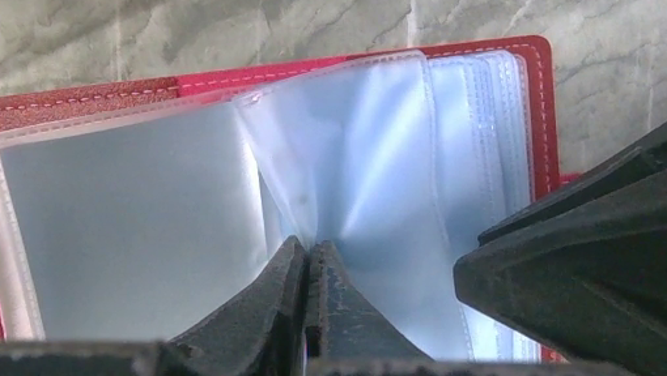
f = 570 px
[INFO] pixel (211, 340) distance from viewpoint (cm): 8.2
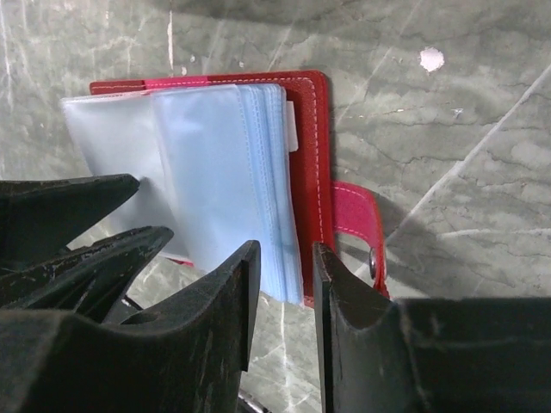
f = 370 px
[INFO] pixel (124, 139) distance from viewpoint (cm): 20.0
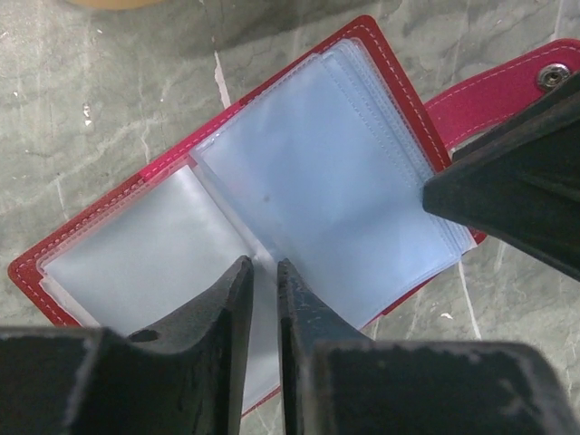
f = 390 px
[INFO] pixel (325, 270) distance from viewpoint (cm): 15.3
